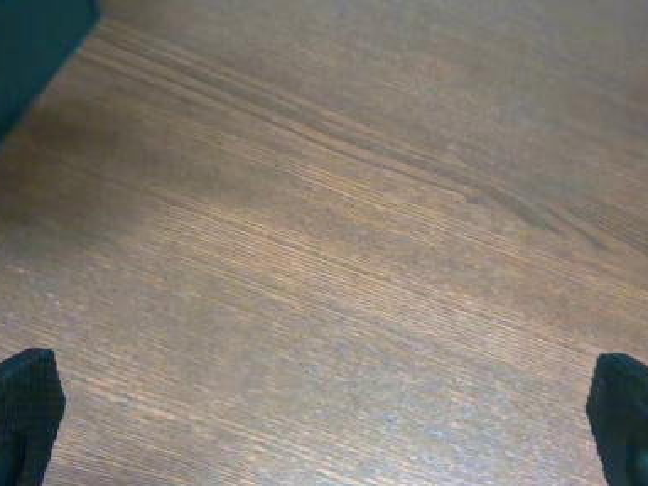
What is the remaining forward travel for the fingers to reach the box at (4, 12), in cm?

approx. 20.4 centimetres

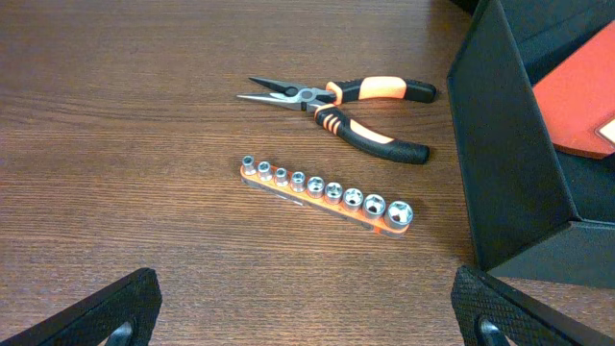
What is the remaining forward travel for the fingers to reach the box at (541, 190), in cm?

approx. 5.2 centimetres

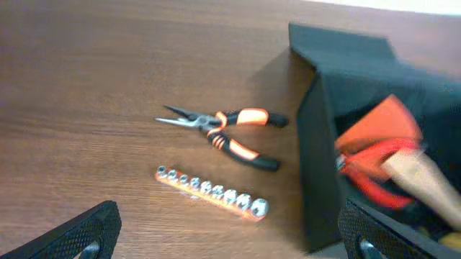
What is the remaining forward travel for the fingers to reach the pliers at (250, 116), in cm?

approx. 21.0 centimetres

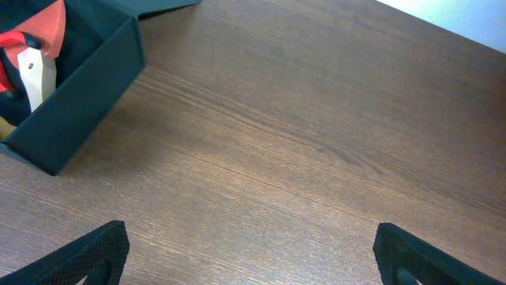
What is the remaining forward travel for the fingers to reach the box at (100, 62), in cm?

approx. 20.4 centimetres

